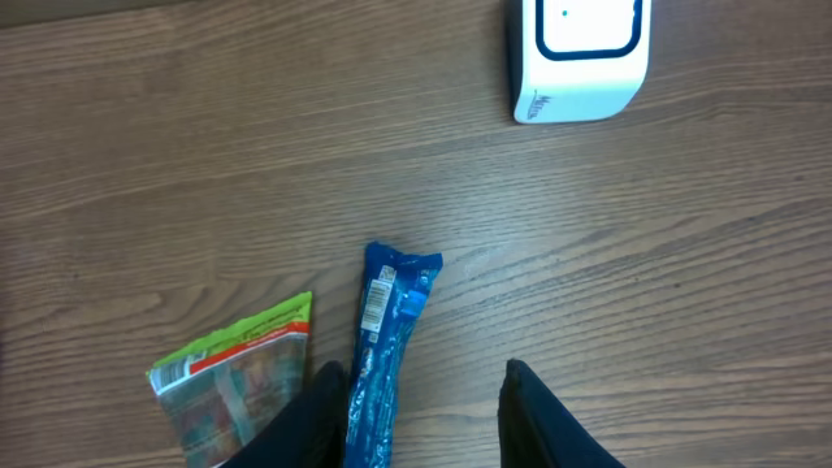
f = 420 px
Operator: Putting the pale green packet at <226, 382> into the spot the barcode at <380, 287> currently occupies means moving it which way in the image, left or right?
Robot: right
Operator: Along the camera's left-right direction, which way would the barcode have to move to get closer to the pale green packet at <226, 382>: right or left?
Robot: left
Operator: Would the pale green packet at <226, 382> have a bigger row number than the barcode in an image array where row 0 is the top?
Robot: yes
